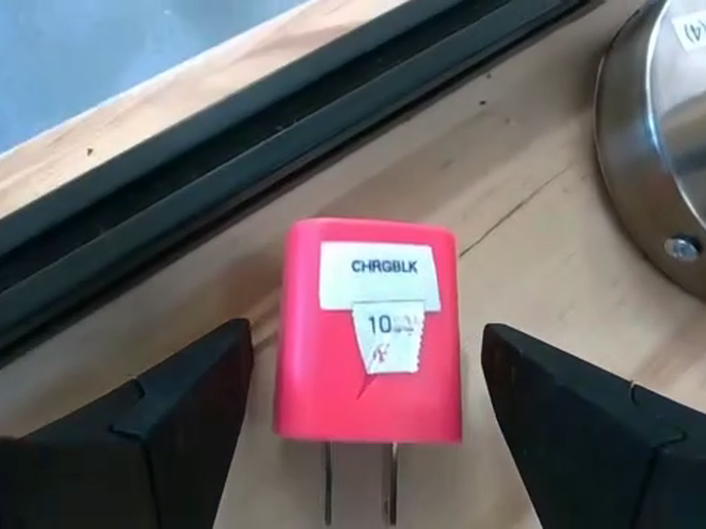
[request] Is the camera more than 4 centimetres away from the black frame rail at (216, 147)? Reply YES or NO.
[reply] YES
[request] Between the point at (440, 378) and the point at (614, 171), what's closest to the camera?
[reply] The point at (440, 378)
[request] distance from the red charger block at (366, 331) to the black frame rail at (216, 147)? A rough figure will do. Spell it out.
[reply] Five centimetres
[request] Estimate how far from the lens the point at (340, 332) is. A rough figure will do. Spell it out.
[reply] Eight centimetres
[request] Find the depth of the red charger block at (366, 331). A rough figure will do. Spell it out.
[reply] Eight centimetres
